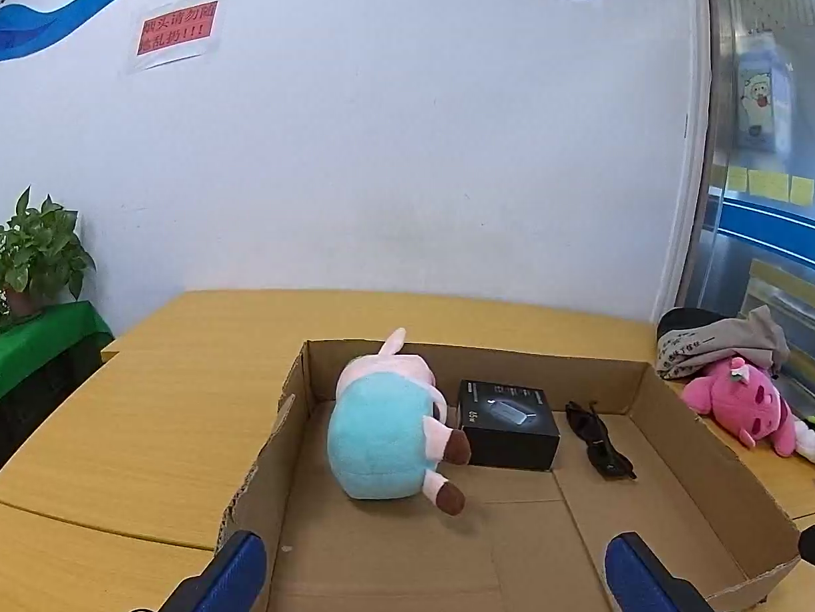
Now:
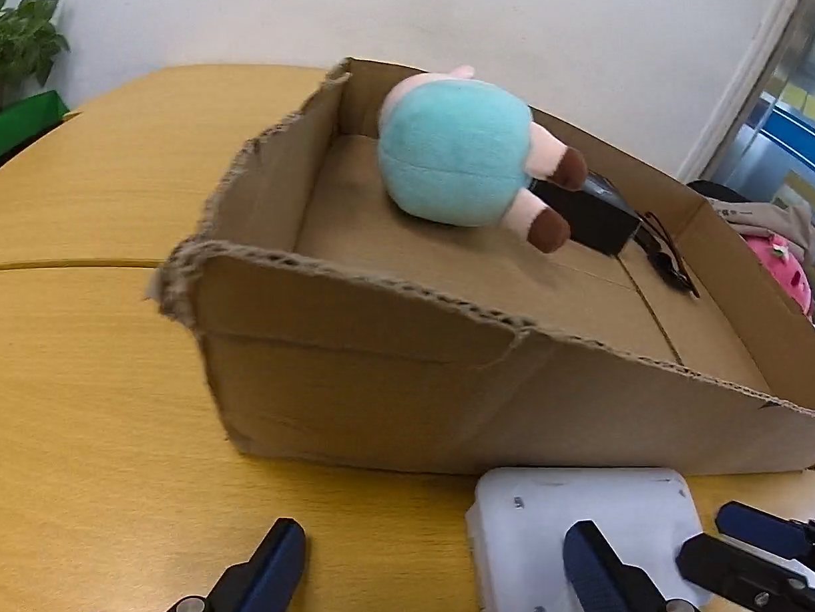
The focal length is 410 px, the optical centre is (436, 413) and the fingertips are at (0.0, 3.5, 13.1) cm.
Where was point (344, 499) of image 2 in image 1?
out of view
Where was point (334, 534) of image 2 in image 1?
out of view
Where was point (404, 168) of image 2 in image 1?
[342, 472]
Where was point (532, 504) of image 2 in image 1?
out of view
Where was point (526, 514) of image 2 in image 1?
out of view
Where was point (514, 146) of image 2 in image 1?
[410, 446]
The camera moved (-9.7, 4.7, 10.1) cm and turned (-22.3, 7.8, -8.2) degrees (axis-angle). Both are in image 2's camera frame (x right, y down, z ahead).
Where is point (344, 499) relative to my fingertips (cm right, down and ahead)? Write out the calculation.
In image 1: out of view, so can't triangulate
Depth ~ 13.2 cm
Right of the camera = (x - centre x) * depth / focal length = (344 - 436) * 13.2 / 410 = -3.0 cm
Down from the camera = (y - centre y) * depth / focal length = (499 - 413) * 13.2 / 410 = 2.8 cm
From the fingertips = (right, down, depth) - fingertips = (-3.0, 2.8, 13.2) - (0.0, 3.5, 13.1) = (-3.0, -0.7, 0.1) cm
Would closing now pinch that exact spot? maybe
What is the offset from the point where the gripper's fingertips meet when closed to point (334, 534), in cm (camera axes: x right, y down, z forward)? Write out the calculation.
In image 1: out of view, so can't triangulate
Depth ~ 12.4 cm
Right of the camera ~ -3.3 cm
Down from the camera ~ 3.8 cm
From the fingertips = (right, down, depth) - fingertips = (-3.3, 3.8, 12.4) - (0.0, 3.5, 13.1) = (-3.3, 0.3, -0.7) cm
Would closing now pinch that exact spot? maybe
